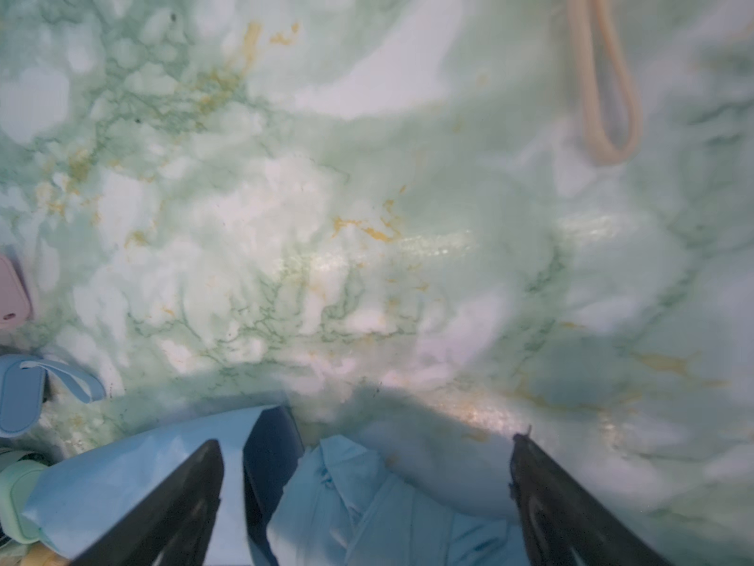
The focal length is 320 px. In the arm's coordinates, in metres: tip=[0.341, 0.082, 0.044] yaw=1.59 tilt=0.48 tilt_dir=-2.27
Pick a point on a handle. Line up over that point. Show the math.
Handle: at (605, 154)
Going straight down, the gripper lands at: (391, 398)
Gap right in the image ~ 0.062 m
Gap up in the image ~ 0.084 m
Image right, in the arm's axes = (cos(yaw), sin(yaw)) = (cos(1.59), sin(1.59)) = (-0.019, 1.000)
Image up, in the arm's axes = (-sin(yaw), cos(yaw)) = (-1.000, -0.019)
Move = gap right * image right + gap up * image up = 0.062 * (-0.019, 1.000) + 0.084 * (-1.000, -0.019) = (-0.085, 0.060) m
Goal = tip + move = (0.341, 0.082) + (-0.085, 0.060) = (0.256, 0.142) m
Length of the move = sqrt((-0.085)**2 + 0.060**2) = 0.104 m
Lined up to begin with (within 0.02 m)? 0.104 >= 0.02, so no
